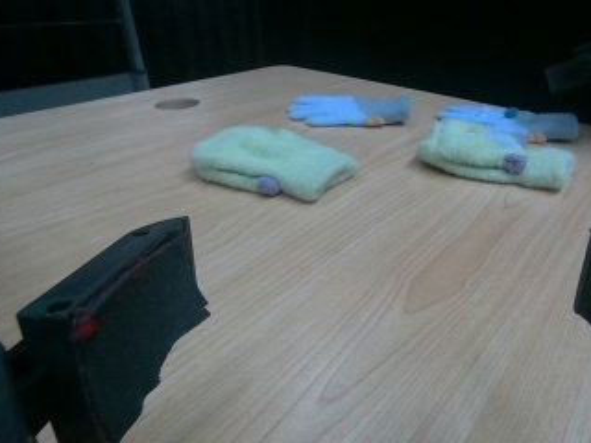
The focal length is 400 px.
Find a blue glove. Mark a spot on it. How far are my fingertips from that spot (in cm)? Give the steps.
Where the fingertips would meet: pixel (383, 248), depth ≈ 11.4 cm
Blue glove: pixel (324, 109), depth ≈ 42.9 cm
Ahead = object depth − fingertip depth = 42.9 − 11.4 = 31.5 cm
Right of the fingertips ≈ -3.6 cm
Down from the fingertips ≈ -12.7 cm
Distance = √(ahead² + right² + down²) = √(31.5² + (-3.6)² + (-12.7)²) = 34.2 cm
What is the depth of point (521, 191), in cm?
29.9
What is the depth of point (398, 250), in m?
0.23
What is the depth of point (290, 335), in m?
0.17
